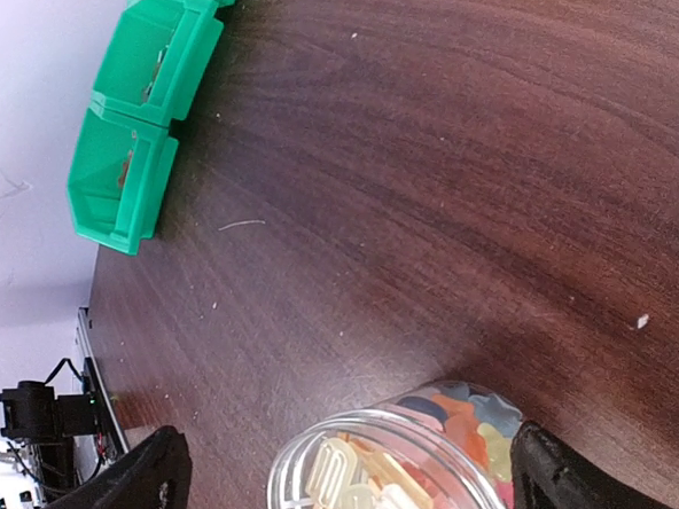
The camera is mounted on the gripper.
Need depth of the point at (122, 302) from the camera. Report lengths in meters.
0.418

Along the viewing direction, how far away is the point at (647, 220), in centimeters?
10.1

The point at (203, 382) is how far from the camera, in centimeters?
27.2

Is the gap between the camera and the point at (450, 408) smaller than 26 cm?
yes

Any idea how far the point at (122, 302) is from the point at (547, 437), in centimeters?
46.2

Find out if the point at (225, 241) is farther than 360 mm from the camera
no

